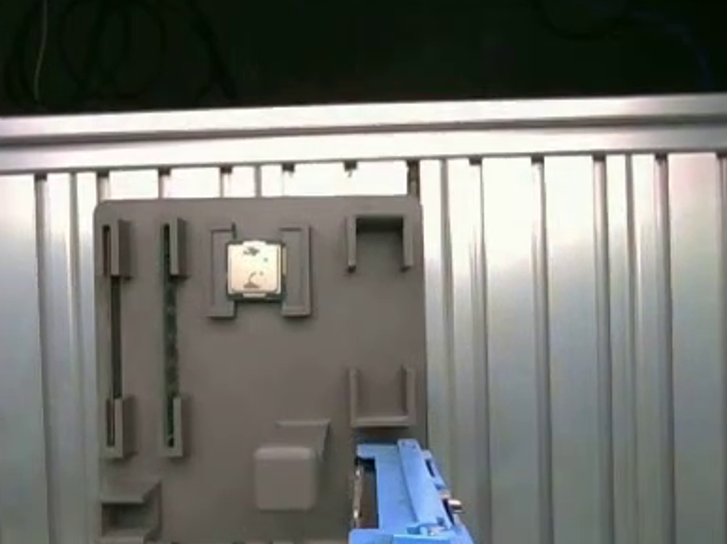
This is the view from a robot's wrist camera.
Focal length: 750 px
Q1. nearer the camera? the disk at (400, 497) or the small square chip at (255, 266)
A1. The disk.

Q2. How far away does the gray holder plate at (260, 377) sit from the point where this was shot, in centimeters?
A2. 47.0 centimeters.

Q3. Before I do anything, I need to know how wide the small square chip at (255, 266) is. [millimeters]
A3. 34 millimeters.

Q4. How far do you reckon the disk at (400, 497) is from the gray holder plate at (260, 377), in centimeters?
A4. 29.4 centimeters.

